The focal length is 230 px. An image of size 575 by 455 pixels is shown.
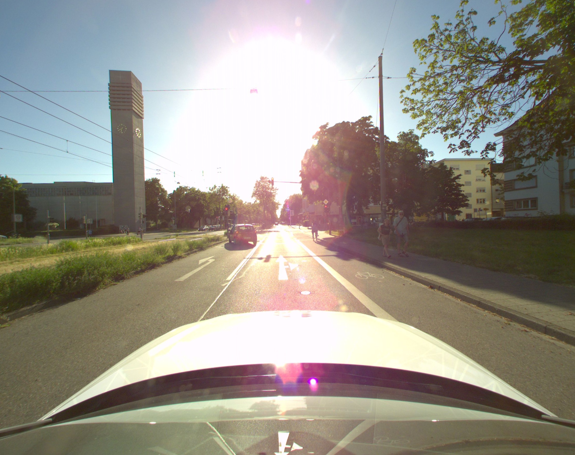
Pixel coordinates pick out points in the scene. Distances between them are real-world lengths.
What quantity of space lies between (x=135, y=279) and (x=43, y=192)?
92.7 m

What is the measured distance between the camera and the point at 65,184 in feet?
226

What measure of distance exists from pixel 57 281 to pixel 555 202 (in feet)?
158

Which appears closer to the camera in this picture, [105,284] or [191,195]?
[105,284]

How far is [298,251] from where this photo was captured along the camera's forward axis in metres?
12.5

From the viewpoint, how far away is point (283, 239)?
70.5 feet

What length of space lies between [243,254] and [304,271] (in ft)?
16.2

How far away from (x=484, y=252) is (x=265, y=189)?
57.7 metres

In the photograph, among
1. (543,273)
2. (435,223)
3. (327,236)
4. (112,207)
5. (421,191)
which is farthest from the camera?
(112,207)

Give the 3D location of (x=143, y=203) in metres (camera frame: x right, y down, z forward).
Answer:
(-38.47, -6.34, 61.85)

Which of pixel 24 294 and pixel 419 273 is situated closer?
pixel 24 294

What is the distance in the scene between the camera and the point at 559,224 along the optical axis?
17209mm

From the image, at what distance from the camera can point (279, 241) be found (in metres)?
18.6

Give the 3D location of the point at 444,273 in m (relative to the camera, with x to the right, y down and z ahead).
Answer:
(4.14, 1.19, 6.04)

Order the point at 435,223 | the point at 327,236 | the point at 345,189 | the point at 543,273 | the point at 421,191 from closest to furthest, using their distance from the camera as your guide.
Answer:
1. the point at 543,273
2. the point at 327,236
3. the point at 421,191
4. the point at 345,189
5. the point at 435,223

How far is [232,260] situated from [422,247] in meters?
8.36

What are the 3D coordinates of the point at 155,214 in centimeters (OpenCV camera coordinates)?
(-4124, -417, 7254)

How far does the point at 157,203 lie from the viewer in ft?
243

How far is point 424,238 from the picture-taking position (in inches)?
609

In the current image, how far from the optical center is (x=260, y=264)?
883 cm

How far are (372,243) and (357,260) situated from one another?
16.8 ft

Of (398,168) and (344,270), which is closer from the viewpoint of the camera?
(344,270)

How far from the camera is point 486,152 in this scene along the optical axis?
776cm
